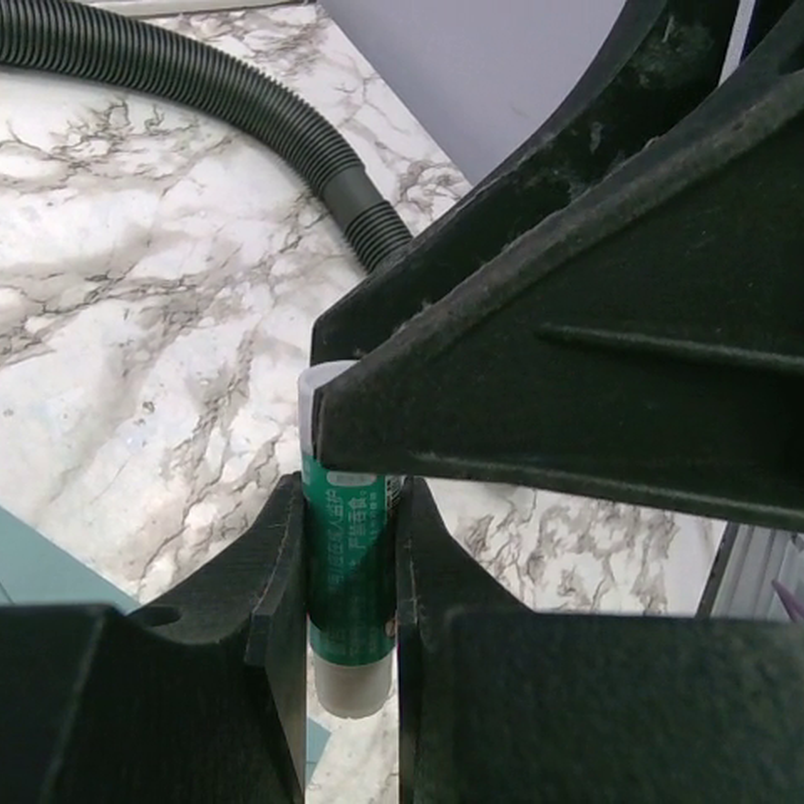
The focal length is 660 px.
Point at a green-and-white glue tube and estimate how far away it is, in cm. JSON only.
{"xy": [347, 506], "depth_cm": 11.4}
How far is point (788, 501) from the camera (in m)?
0.096
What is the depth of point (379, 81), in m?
0.707
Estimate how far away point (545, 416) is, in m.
0.098
